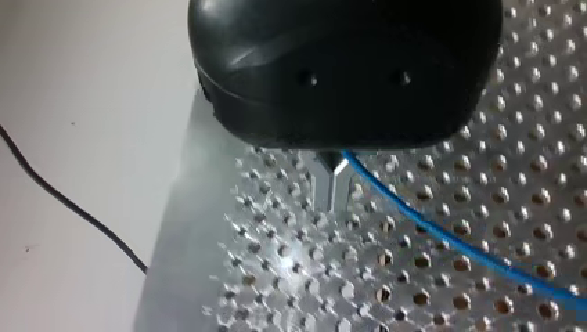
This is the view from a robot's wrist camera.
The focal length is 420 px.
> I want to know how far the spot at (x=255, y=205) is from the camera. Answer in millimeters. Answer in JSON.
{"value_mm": 274}
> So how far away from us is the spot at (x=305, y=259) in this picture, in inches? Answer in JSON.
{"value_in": 9.9}
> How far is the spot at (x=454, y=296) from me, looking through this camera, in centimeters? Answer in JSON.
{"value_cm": 22.2}
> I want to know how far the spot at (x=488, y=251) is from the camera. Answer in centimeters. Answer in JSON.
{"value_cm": 22.7}
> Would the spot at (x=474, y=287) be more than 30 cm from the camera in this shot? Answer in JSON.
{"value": false}
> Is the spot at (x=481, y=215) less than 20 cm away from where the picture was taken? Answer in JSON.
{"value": false}
